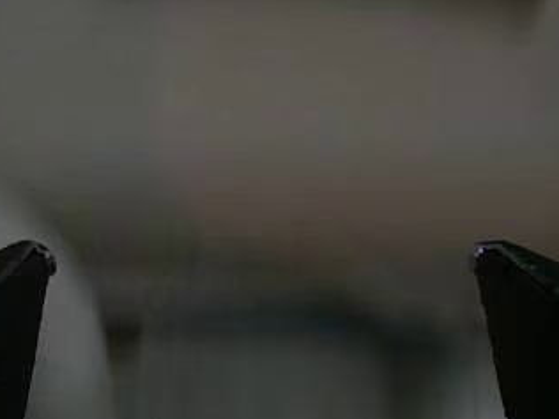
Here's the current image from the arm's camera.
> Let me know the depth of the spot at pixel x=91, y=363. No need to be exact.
14 in
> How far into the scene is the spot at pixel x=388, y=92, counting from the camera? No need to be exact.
14 in
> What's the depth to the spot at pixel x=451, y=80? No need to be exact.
14 in
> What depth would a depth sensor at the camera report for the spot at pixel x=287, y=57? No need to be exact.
15 in
